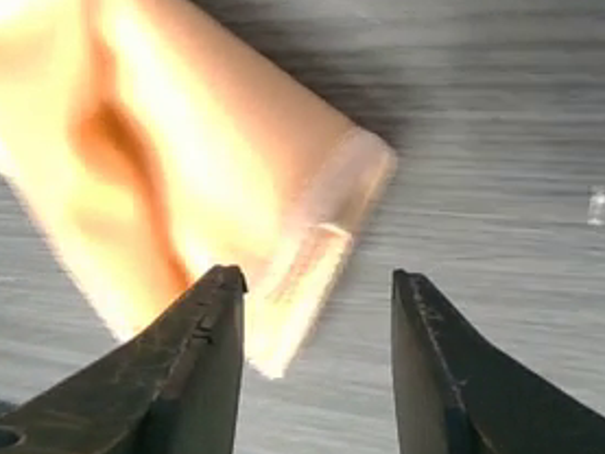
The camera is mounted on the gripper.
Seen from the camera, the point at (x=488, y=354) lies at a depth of 10.2 cm.
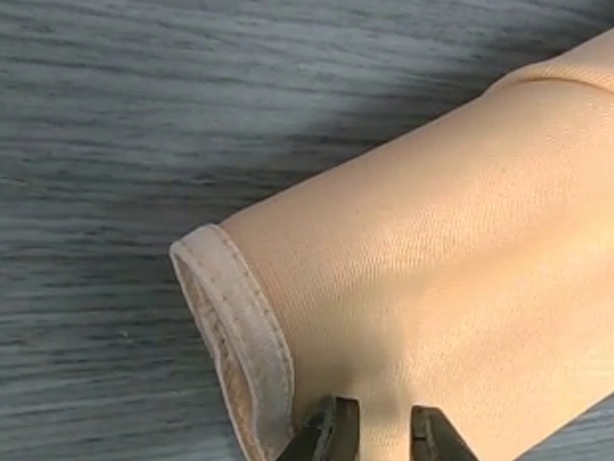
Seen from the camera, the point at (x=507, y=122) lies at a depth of 14.7 cm.
